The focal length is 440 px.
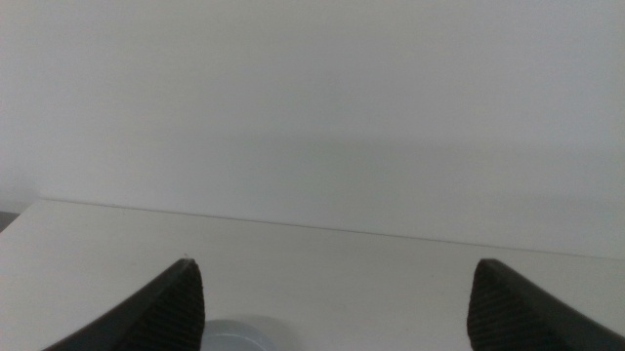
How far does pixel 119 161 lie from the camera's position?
746 mm

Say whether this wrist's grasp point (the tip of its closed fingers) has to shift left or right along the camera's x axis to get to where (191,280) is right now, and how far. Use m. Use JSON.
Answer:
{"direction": "left", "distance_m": 0.036}

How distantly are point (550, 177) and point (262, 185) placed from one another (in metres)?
0.41

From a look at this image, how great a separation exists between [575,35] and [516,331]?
0.52 metres

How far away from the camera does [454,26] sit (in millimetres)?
526

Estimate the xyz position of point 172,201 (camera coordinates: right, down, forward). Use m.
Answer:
(-0.245, 0.047, 0.773)

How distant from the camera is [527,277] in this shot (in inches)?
23.53

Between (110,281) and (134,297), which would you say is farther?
(110,281)

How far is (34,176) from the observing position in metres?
0.82

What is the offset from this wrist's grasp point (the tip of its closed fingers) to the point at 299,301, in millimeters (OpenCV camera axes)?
(-25, 143, 487)

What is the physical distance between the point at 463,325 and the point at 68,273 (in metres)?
0.55

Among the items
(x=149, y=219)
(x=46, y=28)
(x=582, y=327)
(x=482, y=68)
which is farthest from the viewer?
(x=149, y=219)

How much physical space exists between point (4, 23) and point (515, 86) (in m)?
0.72

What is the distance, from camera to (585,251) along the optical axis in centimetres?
62.7

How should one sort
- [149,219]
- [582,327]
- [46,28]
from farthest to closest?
[149,219] → [46,28] → [582,327]

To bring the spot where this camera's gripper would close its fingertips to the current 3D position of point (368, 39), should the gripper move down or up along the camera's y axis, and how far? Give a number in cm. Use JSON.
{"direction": "up", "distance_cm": 19.7}

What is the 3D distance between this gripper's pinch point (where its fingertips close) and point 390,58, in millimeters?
473

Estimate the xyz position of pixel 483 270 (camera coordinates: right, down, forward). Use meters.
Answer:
(0.042, 0.024, 0.110)

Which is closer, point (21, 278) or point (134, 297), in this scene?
point (134, 297)

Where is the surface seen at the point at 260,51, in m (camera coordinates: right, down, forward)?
(-0.068, -0.161, 0.578)

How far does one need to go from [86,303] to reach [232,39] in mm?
407

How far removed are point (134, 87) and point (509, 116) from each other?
1.713 ft

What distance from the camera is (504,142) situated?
0.57m

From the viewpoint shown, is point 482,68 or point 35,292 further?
point 35,292

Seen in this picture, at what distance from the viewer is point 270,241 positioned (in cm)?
69.7

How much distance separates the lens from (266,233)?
71.0 cm

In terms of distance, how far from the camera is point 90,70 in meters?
0.66
